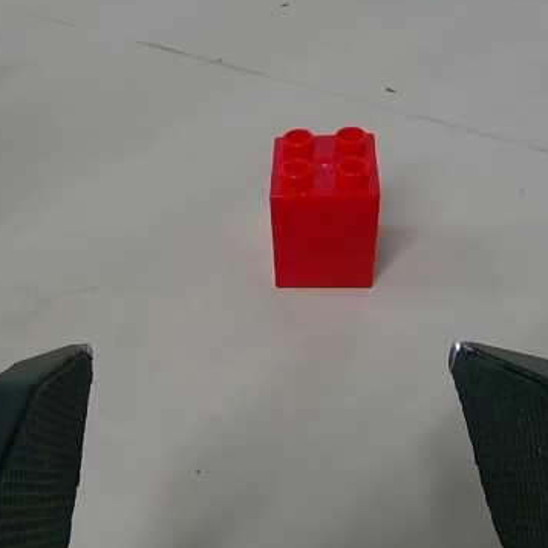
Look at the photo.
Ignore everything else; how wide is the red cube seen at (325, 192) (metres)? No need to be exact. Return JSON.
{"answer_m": 0.03}
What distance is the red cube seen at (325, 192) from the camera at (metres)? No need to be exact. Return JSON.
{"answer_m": 0.16}
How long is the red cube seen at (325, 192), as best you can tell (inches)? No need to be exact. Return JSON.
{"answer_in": 2}
